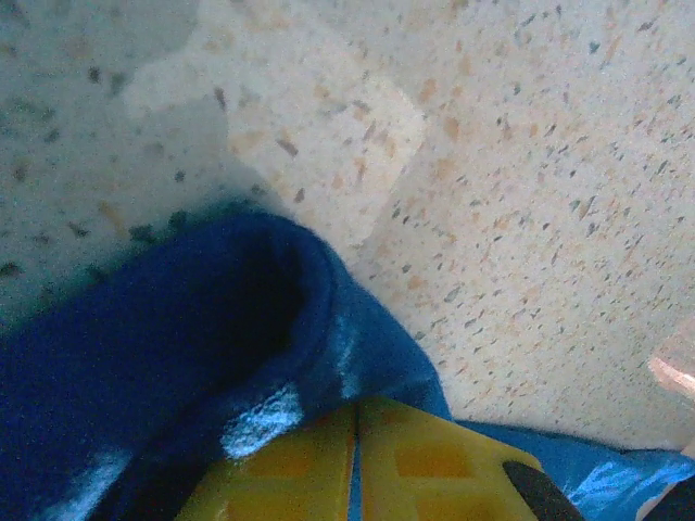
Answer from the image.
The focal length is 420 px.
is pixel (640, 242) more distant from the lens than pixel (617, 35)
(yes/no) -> Yes.
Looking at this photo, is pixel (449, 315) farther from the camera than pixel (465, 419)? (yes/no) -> No.
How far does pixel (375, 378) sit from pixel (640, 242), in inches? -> 4.0
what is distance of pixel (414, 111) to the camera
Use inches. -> 2.5
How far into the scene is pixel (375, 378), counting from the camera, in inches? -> 3.2
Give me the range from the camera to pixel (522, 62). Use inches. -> 2.7
